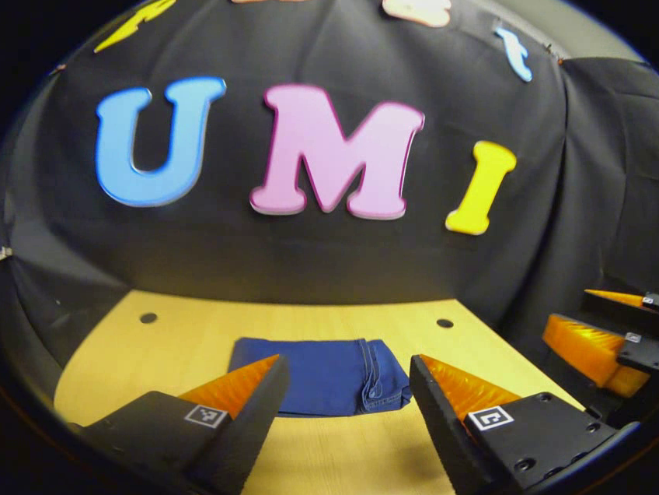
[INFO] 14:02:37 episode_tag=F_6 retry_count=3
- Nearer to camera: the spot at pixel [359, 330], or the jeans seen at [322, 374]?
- It's the jeans seen at [322, 374].
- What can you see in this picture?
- There is a folded blue garment on a light wooden table, a black cloth backdrop with colourful letters, and black gripper parts with orange fingers.
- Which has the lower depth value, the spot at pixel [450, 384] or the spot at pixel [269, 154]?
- That's the spot at pixel [450, 384].
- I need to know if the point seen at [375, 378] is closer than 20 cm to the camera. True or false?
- false
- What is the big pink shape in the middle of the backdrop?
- It is a pink letter M.
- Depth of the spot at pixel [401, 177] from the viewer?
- I'd estimate 48.6 cm.
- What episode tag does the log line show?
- F_6
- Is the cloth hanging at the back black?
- Yes, it's black.
